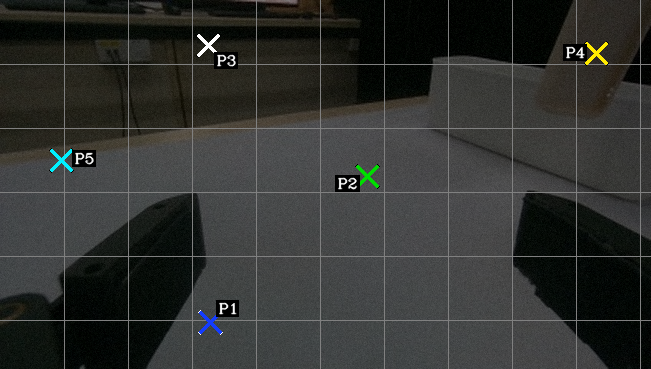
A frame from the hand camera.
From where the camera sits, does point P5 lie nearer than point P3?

Yes.

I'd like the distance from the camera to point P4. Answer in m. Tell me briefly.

0.252 m.

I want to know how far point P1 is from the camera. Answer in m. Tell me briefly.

Around 0.183 m.

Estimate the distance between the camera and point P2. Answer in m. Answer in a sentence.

That's 0.346 m.

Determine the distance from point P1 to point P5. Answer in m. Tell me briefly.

Estimated: 0.264 m.

